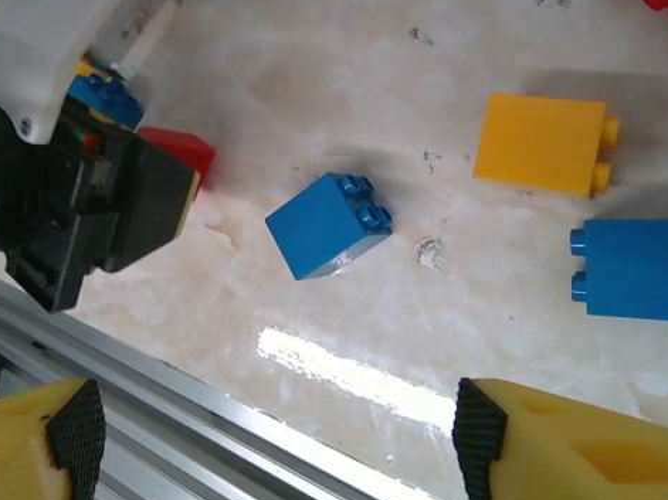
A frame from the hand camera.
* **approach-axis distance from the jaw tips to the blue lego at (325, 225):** 13.7 cm
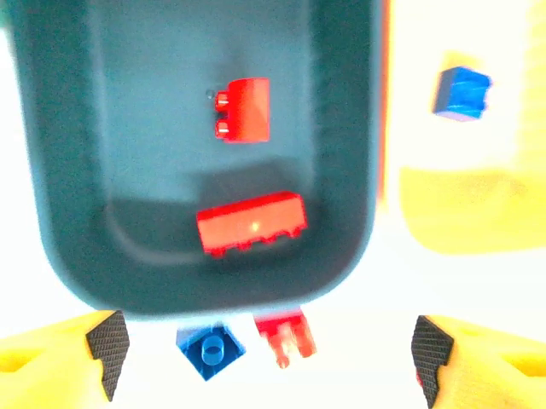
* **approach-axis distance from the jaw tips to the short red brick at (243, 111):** 11.3 cm
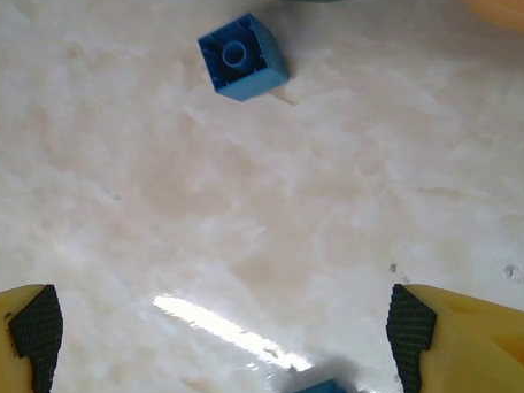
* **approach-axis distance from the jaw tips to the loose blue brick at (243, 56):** 17.0 cm
